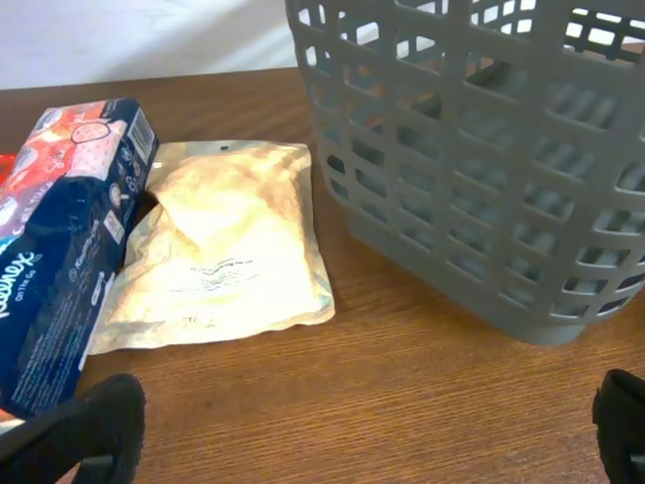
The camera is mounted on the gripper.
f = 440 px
Q1. If the image were flipped top to bottom before planning, on which side, right or left, would the beige pouch at pixel (225,249) appear?
A1. Left.

Q2. If the beige pouch at pixel (225,249) tows the blue Kleenex pack at pixel (49,256) behind it, which way is the pair heading in the image, left or right?
A2. Right.

